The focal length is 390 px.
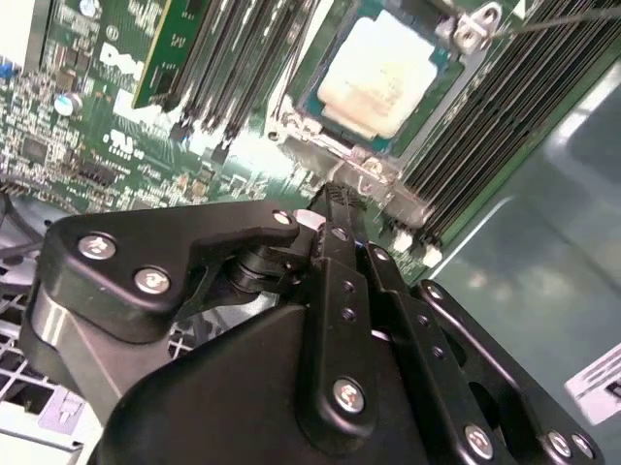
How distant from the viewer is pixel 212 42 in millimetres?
166

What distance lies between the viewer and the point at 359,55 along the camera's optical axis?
6.48 inches

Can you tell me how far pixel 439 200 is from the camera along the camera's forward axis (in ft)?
0.683

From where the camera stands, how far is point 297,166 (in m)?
0.199

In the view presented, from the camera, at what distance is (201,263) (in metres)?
0.090

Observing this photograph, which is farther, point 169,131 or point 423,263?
point 423,263

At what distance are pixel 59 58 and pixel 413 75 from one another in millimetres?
158

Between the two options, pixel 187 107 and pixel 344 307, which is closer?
pixel 344 307

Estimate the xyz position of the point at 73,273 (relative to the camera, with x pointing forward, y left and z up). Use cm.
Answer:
(6.3, 3.9, -0.7)

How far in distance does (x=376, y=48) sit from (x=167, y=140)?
0.109 meters

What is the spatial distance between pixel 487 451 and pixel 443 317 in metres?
0.046

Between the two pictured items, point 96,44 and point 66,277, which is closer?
point 66,277

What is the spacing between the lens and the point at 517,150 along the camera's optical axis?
7.64 inches

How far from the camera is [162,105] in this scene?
170 mm

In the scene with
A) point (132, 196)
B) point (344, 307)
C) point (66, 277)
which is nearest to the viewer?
point (66, 277)

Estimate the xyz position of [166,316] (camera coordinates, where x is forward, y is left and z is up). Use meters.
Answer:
(0.067, 0.025, -0.015)

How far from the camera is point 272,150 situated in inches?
7.66

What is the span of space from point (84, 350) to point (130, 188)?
159 millimetres

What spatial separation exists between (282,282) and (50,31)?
6.09 inches

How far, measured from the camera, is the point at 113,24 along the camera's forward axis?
0.539ft

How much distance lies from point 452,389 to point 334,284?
1.30 inches

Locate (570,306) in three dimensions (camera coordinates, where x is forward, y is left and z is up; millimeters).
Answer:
(146, -100, -29)

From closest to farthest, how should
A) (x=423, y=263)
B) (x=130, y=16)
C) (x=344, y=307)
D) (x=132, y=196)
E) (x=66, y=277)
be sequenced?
(x=66, y=277)
(x=344, y=307)
(x=130, y=16)
(x=132, y=196)
(x=423, y=263)
